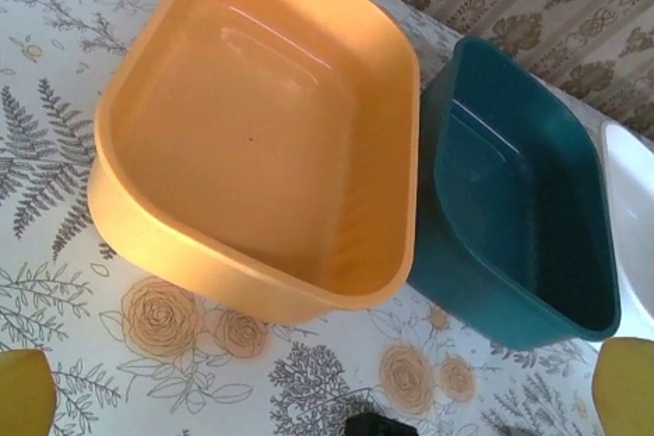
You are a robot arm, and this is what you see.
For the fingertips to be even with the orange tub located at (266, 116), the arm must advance 27 centimeters.
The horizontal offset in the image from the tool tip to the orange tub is 3 centimeters to the left.
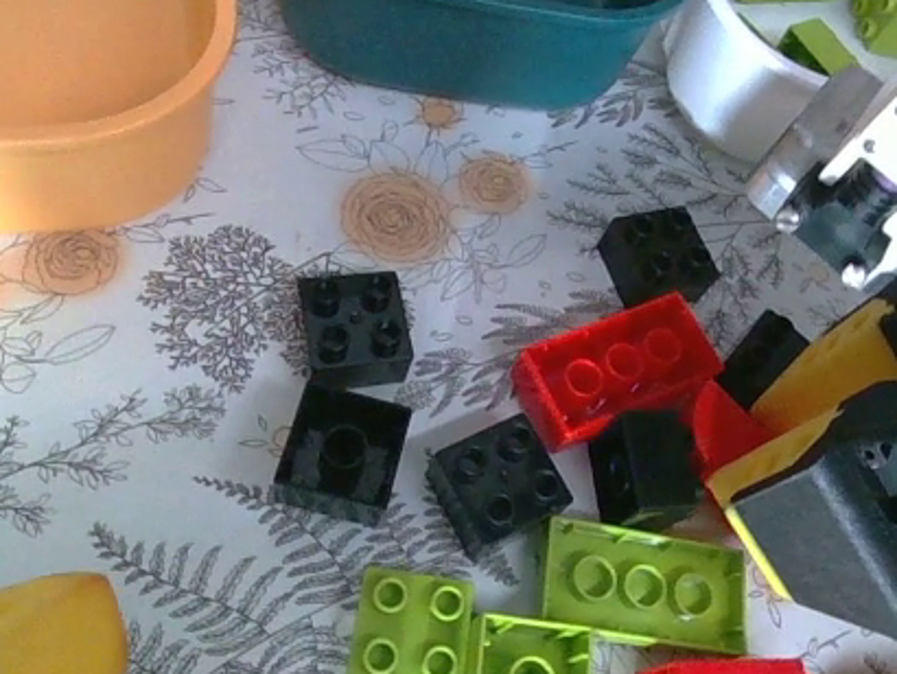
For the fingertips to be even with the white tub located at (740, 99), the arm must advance 26 centimeters.
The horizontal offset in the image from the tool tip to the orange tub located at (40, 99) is 17 centimeters to the left.
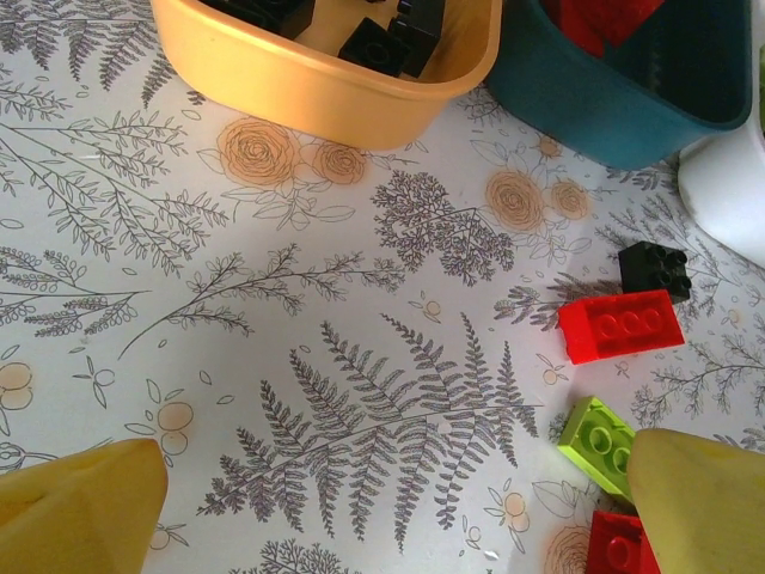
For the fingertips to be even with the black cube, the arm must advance 18 centimeters.
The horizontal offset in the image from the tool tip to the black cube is 16 centimeters to the right.
